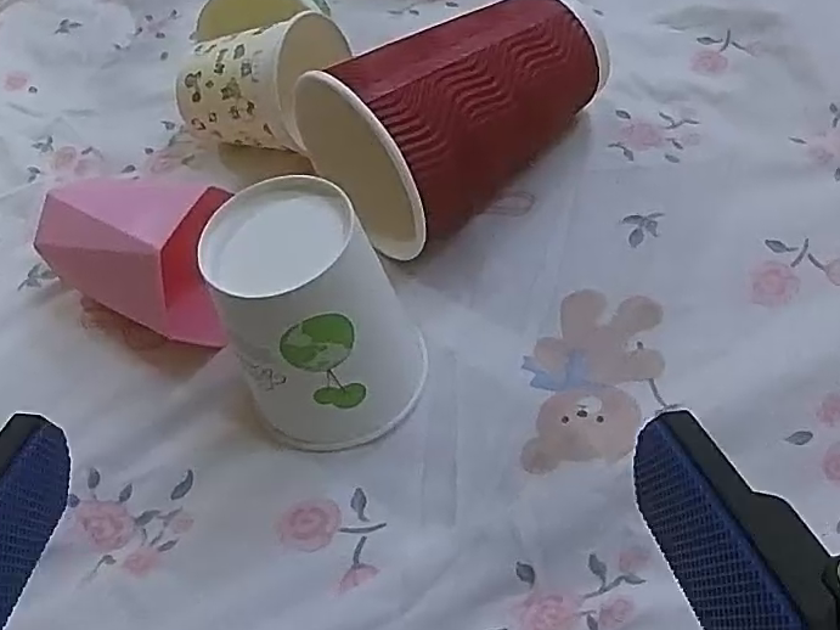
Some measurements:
The longest side of the leaf-print cup at column 330, row 352 is approximately 10.0 cm.
Measured across, the leaf-print cup at column 330, row 352 comes to 5.6 cm.
The red cup at column 430, row 122 appears at a camera distance of 27.8 cm.
The leaf-print cup at column 330, row 352 has a depth from the camera of 23.8 cm.
distance from the red cup at column 430, row 122 to the leaf-print cup at column 330, row 352 is roughly 9.6 cm
